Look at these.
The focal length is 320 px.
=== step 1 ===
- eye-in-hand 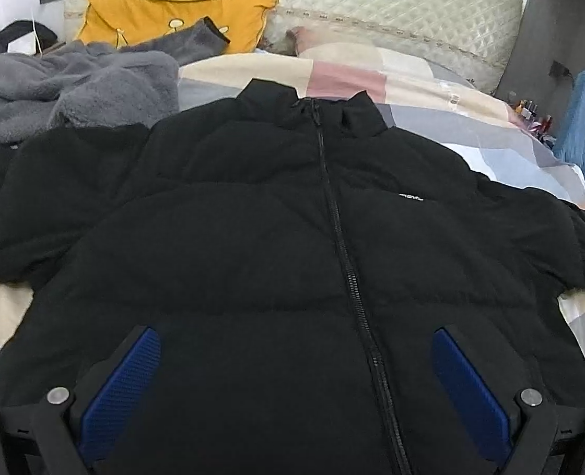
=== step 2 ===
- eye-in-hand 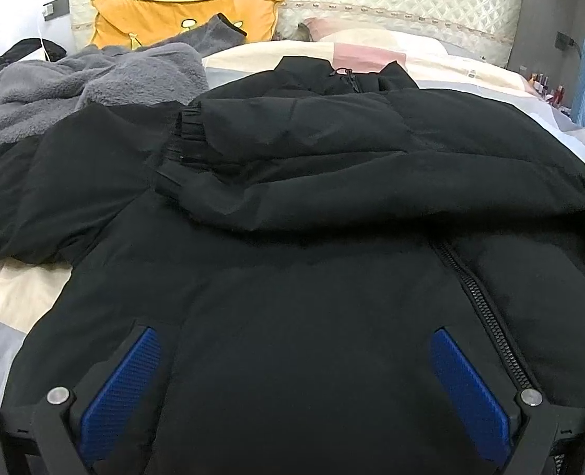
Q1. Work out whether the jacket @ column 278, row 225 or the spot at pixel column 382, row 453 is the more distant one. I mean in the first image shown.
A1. the jacket @ column 278, row 225

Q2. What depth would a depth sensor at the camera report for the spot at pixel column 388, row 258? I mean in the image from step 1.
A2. about 10.5 inches

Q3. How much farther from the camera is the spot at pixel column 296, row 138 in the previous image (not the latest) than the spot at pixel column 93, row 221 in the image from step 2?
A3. 5.9 inches

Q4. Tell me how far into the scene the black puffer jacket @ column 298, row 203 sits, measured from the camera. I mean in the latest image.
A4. about 8.0 inches

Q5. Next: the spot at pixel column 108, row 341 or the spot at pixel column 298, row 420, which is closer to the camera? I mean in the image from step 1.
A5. the spot at pixel column 298, row 420

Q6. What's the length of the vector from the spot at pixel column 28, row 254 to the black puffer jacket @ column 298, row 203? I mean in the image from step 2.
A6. about 9.3 inches

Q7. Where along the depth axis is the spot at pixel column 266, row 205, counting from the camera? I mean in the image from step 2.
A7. about 8.2 inches

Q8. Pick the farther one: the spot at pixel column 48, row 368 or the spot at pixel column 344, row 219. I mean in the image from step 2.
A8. the spot at pixel column 344, row 219

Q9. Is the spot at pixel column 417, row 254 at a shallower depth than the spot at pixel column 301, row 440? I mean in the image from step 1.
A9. no

